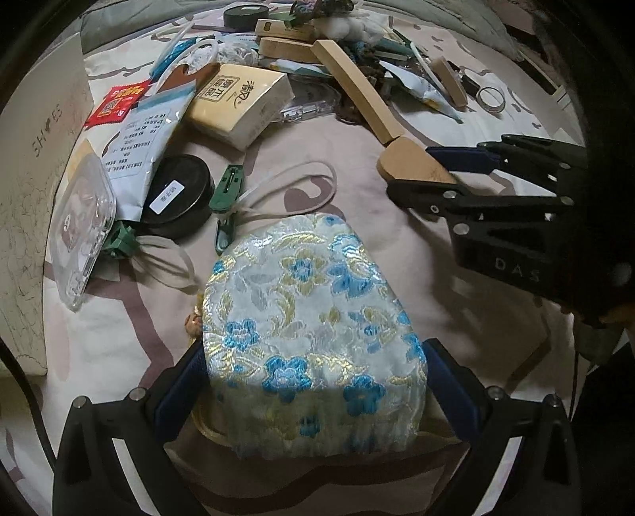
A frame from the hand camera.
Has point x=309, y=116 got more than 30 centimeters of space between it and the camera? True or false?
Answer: false
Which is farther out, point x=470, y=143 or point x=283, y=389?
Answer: Point x=470, y=143 sits farther back.
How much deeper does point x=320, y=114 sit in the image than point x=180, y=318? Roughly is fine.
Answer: Point x=320, y=114 is 5 centimeters farther back.
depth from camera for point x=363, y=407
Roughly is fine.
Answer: The depth is 9 centimeters.
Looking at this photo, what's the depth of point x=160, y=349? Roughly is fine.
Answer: Close to 10 centimeters.
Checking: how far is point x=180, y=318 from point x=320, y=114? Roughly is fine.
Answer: My estimate is 17 centimeters.
